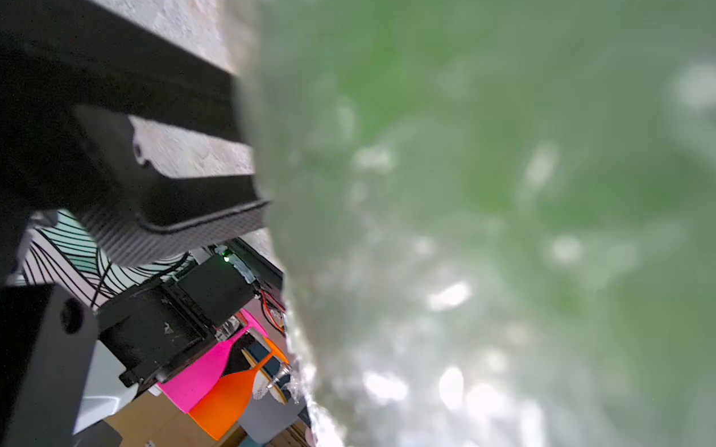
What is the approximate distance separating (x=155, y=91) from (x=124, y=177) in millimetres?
29

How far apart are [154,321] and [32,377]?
34.6 centimetres

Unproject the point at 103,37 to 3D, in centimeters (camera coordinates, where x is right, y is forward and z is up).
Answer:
(-4.3, 7.8, 3.0)

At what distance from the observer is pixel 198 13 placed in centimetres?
20.8

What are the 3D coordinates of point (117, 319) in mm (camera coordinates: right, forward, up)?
(-213, 399, -83)

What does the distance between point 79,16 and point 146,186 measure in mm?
39

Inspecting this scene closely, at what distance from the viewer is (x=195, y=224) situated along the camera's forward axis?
0.361 ft

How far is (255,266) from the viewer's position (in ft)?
1.411

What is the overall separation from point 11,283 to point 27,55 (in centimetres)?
5.5

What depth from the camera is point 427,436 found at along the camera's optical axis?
0.192 ft

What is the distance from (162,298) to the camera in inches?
16.91

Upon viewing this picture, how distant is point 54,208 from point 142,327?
1.120 ft

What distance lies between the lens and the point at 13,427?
0.296 feet

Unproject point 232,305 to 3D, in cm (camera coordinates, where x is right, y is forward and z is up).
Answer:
(-12.7, 44.2, -8.3)

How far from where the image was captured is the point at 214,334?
17.14 inches

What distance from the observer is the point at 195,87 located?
81 mm

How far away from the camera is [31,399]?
9.4 cm
